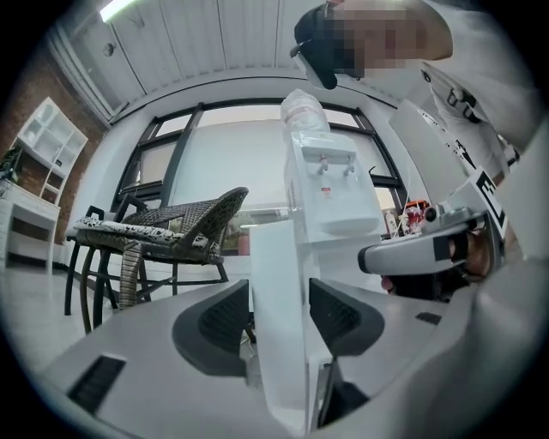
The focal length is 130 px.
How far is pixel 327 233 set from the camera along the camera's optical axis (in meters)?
0.34

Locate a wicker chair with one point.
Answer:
(164,226)

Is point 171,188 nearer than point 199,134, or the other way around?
point 171,188

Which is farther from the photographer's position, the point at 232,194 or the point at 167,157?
the point at 167,157

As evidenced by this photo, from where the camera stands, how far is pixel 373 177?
47.03 inches

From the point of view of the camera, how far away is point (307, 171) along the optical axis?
1.445ft

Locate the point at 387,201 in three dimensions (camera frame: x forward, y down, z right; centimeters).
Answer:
(124.0, -18.5, 127.0)

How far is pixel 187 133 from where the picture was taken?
123.4 cm

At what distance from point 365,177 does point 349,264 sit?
0.33m

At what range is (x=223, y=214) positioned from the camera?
28.1 cm

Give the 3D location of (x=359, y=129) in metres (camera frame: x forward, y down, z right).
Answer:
(1.402, -1.228, 1.127)

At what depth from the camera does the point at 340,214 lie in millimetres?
399

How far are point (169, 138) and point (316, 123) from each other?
1831 mm

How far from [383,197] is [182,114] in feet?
10.30

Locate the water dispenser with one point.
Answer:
(331, 198)

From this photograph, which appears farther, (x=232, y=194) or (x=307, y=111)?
(x=307, y=111)

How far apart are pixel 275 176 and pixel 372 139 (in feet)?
5.18

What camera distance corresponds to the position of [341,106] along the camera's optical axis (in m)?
1.64

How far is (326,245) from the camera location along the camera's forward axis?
1.181 feet
